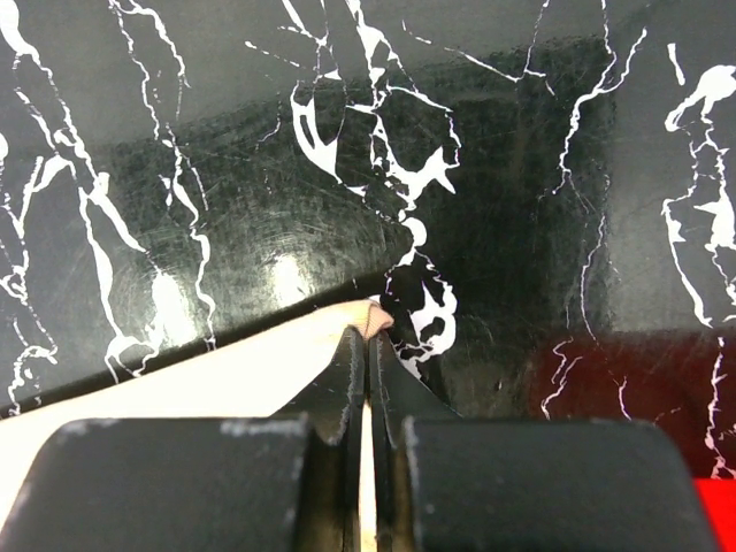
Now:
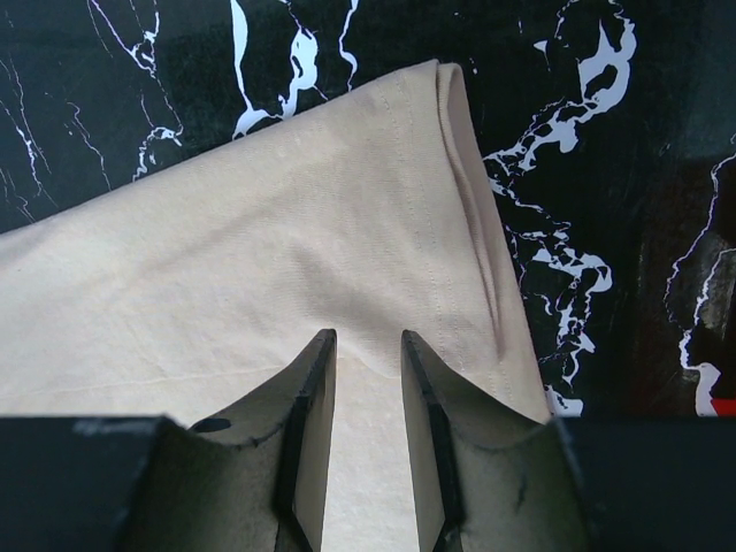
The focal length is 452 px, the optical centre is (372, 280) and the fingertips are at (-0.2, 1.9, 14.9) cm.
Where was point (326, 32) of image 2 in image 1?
[183, 277]
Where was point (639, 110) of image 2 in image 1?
[470, 354]
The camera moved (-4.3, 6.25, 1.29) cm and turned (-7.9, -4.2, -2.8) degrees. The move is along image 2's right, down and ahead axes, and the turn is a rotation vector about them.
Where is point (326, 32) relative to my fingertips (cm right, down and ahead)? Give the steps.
In image 1: (183, 277)
Lens distortion: small
With the camera's turn undone = (183, 277) rotated by (7.9, 4.2, 2.8) degrees = (221, 207)
Parallax in y = 207 - 32 = 175 px
Pixels from centre = 207 - 280 = -73 px
Depth = (focal length × move down - pixels from centre × move ahead) / parallax = (452 × 6.25 - (-73) × 1.29) / 175 = (2825 - (-94.17)) / 175 = 2919.17 / 175 = 16.7 cm
Right of the camera = (x - centre x) × depth / focal length = (326 - 372) × 16.7 / 452 = -1.7 cm
Down from the camera = (y - centre y) × depth / focal length = (32 - 280) × 16.7 / 452 = -9.2 cm
Offset = (right, down, depth) - fingertips = (-1.7, -9.2, 16.7) - (-0.2, 1.9, 14.9) = (-1.5, -11.1, 1.8) cm
Is that point where the fingertips would close? no
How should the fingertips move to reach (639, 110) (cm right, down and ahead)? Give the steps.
In image 1: (470, 354)
Lens distortion: small
With the camera's turn undone = (470, 354) rotated by (7.9, 4.2, 2.8) degrees = (501, 297)
Parallax in y = 297 - 110 = 187 px
Pixels from centre = 297 - 280 = 17 px
Depth = (focal length × move down - pixels from centre × move ahead) / parallax = (452 × 6.25 - 17 × 1.29) / 187 = (2825 - 21.93) / 187 = 2803.07 / 187 = 15.0 cm
Right of the camera ≈ 9.0 cm
Down from the camera ≈ -5.7 cm
Offset = (right, down, depth) - fingertips = (9.0, -5.7, 15.0) - (-0.2, 1.9, 14.9) = (9.2, -7.6, 0.1) cm
Is that point where the fingertips would close? no
